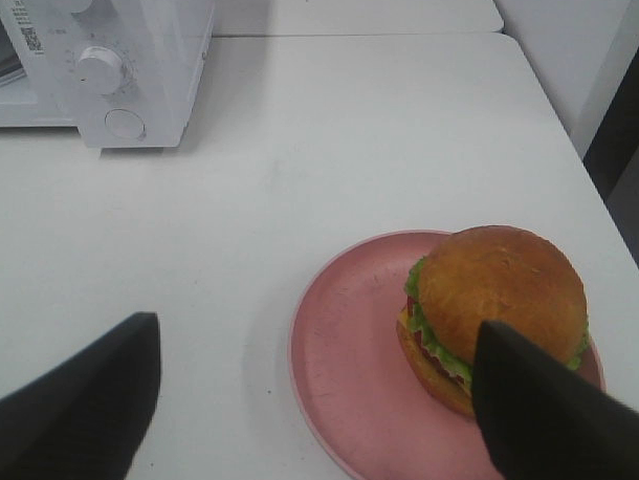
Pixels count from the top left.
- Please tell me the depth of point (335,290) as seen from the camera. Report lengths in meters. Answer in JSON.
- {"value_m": 0.396}
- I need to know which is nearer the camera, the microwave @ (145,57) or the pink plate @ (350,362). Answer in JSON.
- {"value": "pink plate"}
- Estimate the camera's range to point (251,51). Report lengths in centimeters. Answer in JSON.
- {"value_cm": 65.5}
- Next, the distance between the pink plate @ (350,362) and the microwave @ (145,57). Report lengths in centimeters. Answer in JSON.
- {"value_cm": 30.2}
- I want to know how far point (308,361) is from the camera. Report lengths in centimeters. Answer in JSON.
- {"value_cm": 36.4}
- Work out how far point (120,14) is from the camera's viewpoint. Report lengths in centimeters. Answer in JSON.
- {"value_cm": 41.2}
